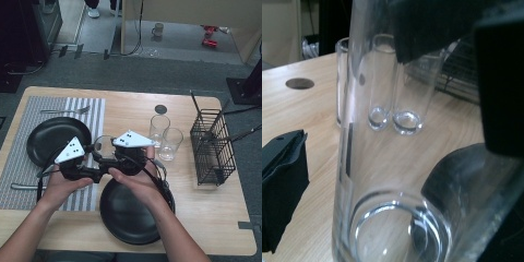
is point (295, 77) behind point (269, 181) depth-wise
Answer:
yes
camera to point (302, 34) distance pls
Answer:
1.777 m
Figure out whether point (328, 210) or point (301, 66) is nearer the camera.
Answer:
point (328, 210)
Find the distance between point (301, 66) and point (269, 181).
Answer:
0.456 m
How far is it from point (302, 34) over to point (328, 210)?
Answer:
1.875 m
Compute the norm of the vector from point (295, 77) to point (327, 231).
Answer:
0.323 m
